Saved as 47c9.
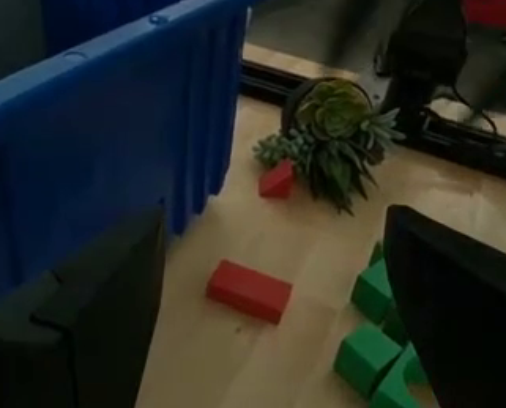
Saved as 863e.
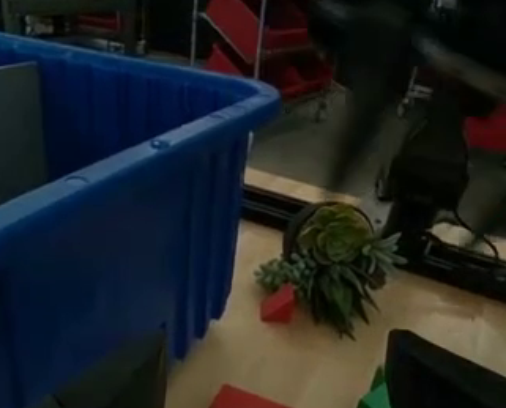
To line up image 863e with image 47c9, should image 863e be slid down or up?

up

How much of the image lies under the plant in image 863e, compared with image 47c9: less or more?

less

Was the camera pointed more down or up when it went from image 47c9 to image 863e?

up

